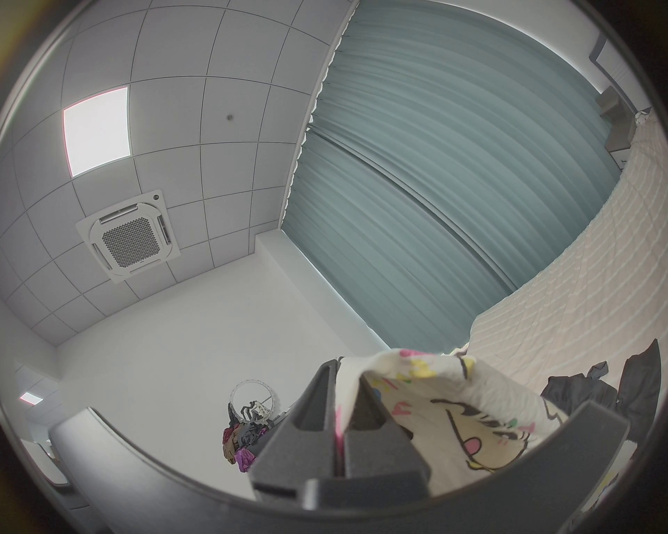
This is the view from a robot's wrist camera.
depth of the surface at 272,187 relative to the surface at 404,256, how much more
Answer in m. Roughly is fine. Close to 0.5 metres.
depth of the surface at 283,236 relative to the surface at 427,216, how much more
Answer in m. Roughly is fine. Close to 1.4 metres.
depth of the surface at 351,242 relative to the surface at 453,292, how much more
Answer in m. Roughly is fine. Close to 0.6 metres.
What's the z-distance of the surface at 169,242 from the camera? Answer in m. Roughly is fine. Roughly 1.6 metres from the viewpoint.
